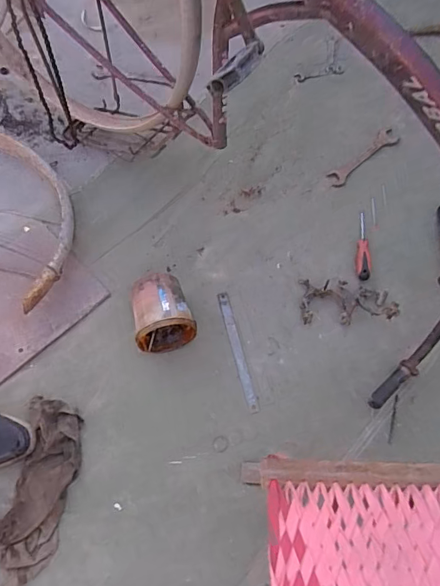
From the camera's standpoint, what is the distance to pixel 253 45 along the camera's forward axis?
60.0 cm

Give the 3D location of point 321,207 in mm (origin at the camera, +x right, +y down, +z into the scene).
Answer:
(249, -211, 1075)

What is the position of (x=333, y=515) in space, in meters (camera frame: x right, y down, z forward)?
(0.148, 0.290, 0.570)

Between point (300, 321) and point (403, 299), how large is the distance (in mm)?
235

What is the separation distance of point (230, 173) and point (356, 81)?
457 mm

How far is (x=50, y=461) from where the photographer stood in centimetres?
83.7

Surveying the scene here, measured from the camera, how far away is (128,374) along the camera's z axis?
3.037ft

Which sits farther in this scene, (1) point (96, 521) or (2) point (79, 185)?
(2) point (79, 185)

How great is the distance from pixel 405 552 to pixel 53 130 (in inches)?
46.82

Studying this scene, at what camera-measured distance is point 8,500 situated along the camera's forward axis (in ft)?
2.655

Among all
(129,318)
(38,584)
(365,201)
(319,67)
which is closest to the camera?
(38,584)

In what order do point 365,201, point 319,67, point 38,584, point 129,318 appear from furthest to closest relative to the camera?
point 319,67, point 365,201, point 129,318, point 38,584

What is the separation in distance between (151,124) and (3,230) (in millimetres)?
433

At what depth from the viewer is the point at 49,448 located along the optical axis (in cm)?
84.6

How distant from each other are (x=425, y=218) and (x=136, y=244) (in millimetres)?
689

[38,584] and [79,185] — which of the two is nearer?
[38,584]

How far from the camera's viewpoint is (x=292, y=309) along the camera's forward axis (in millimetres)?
971

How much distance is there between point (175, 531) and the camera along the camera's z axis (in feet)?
2.664

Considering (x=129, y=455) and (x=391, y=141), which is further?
(x=391, y=141)

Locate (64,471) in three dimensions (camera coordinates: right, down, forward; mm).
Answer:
(-290, 335, 818)

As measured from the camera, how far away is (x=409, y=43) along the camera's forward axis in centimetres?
58.0

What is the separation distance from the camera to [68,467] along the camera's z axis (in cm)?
82.7

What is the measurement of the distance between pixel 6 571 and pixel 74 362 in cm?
38.2
